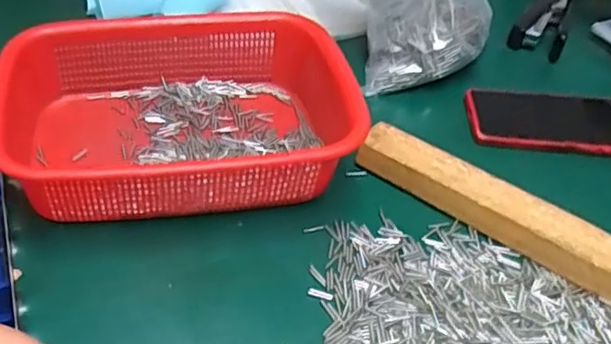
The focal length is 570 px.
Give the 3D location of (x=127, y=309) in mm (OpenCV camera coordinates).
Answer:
(-127, 98, 382)

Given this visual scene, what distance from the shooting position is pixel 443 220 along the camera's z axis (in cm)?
48.6

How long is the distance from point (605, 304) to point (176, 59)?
0.40 meters

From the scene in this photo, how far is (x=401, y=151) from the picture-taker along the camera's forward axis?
501mm

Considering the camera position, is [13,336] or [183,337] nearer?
[13,336]

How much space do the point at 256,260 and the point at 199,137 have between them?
0.14m

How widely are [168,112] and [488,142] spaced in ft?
0.96

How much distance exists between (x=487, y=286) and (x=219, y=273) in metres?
0.19

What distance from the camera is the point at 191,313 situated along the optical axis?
38.7cm

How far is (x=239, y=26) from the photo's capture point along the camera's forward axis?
0.55 m

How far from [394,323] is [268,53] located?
292 millimetres

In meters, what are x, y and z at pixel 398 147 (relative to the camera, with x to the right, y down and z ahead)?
(0.073, -0.018, 0.504)

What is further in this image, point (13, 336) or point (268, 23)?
point (268, 23)

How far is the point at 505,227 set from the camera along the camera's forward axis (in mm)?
465

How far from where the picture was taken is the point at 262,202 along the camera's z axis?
18.03 inches

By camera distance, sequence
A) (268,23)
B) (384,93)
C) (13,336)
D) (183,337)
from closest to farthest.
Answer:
(13,336)
(183,337)
(268,23)
(384,93)

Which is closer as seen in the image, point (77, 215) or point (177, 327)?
point (177, 327)

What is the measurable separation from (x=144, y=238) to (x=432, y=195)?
9.24 inches

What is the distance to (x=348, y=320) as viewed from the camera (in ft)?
1.30

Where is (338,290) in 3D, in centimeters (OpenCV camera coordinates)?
(2.2, 8.7, 41.9)

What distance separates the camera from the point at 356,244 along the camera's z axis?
45.2cm

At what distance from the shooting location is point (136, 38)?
52.5 centimetres

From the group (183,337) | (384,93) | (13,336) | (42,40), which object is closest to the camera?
(13,336)
